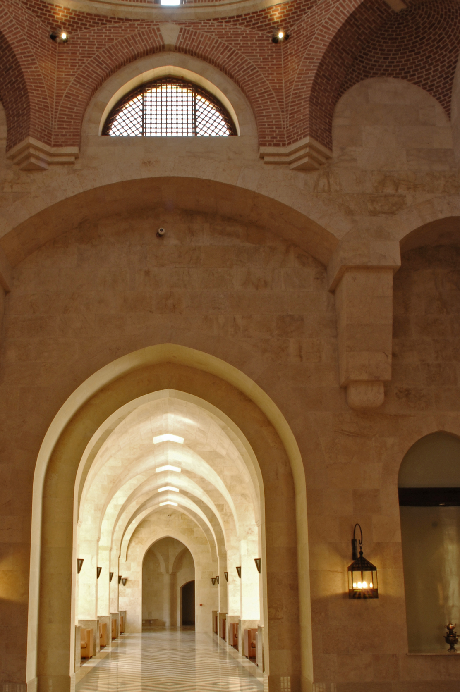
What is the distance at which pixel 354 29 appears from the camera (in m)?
12.0

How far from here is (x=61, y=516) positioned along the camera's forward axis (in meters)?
11.9

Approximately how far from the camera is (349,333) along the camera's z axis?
11.4 meters

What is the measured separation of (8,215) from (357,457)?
21.4ft

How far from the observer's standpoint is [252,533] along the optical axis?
72.5 feet

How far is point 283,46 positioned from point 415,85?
223 cm

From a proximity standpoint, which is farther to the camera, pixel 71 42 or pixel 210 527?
pixel 210 527

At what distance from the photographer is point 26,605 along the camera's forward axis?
1042 cm

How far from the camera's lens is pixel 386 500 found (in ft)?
37.1

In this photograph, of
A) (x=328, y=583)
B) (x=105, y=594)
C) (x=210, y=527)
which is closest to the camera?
(x=328, y=583)

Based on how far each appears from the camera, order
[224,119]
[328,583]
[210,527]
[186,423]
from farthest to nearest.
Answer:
1. [210,527]
2. [186,423]
3. [224,119]
4. [328,583]

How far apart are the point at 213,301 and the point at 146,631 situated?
2685 cm

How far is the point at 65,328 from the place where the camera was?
11816mm

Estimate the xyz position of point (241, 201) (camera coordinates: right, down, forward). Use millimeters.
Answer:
(169, -2280, 12133)

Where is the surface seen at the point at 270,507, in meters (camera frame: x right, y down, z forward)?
(0.66, 2.65, 11.93)

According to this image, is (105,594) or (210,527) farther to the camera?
(210,527)

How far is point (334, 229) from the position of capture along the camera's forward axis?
38.0 feet

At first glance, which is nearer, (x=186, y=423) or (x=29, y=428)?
(x=29, y=428)

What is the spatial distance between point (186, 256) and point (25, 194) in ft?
9.02

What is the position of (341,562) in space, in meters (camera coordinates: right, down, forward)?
(1.65, 3.25, 10.93)

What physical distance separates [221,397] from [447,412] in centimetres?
364

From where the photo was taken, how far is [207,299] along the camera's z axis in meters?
12.1

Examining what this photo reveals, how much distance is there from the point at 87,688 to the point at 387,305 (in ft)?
27.9
